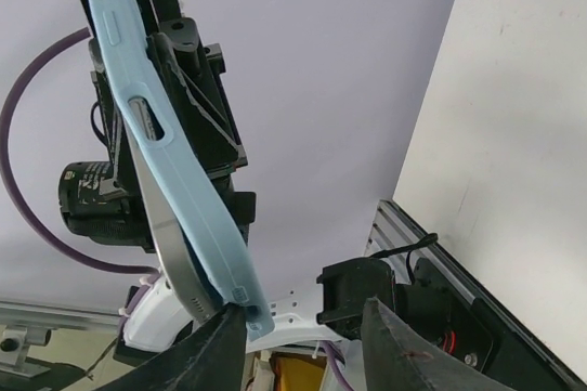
is it lined up with the light blue case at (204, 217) within 3 centimeters or not Answer: no
how far forward must the claw go to be level with the light blue case
(Unit: centimetres) Leave out the unit. Answer: 0.6
